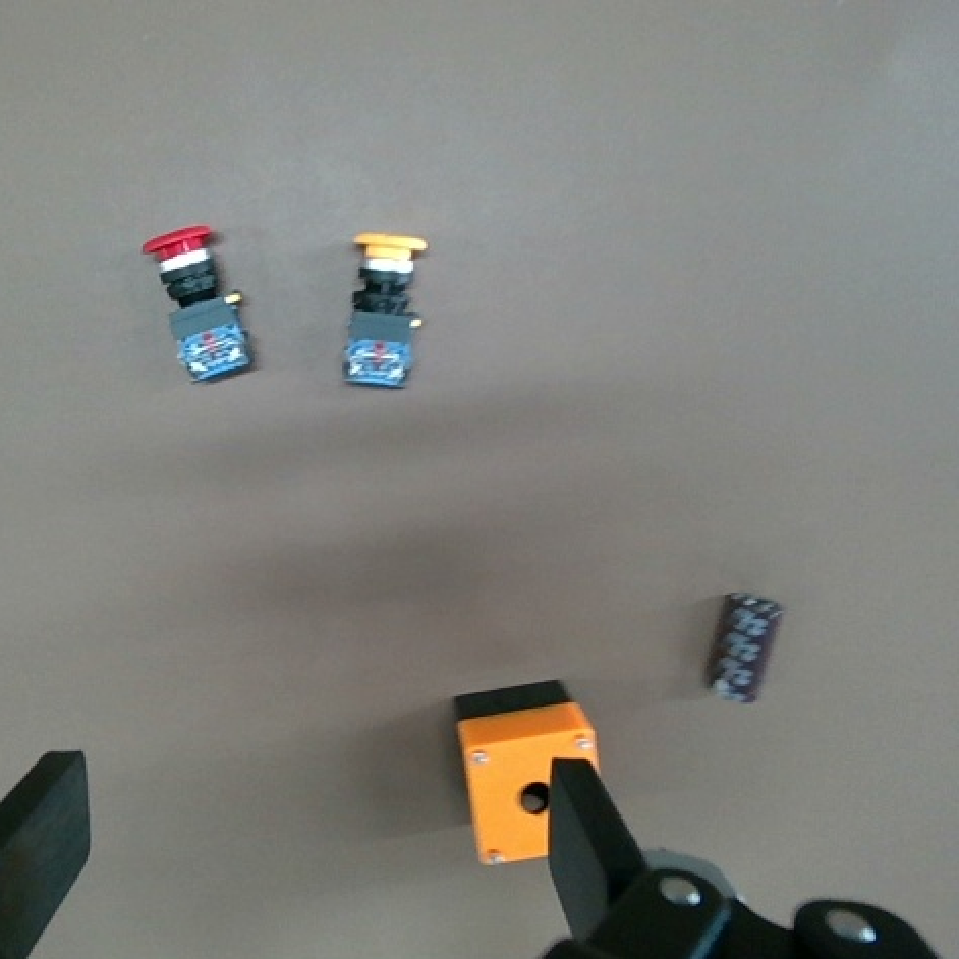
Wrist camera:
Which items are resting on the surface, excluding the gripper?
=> Two push-button switches, an enclosure box and a cylindrical component.
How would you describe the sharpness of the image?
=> Slightly soft and blurry.
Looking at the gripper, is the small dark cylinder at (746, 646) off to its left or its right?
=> From the hand's current position, the small dark cylinder at (746, 646) is to the right.
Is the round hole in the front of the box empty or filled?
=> The round hole is empty, with nothing fitted into it.
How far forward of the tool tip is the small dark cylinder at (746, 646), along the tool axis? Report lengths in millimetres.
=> The forward distance from the fingertips along the gripper's pointing direction to the small dark cylinder at (746, 646) is 303 mm.
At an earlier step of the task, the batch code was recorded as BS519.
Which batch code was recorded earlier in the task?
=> The batch code recorded earlier was BS519.
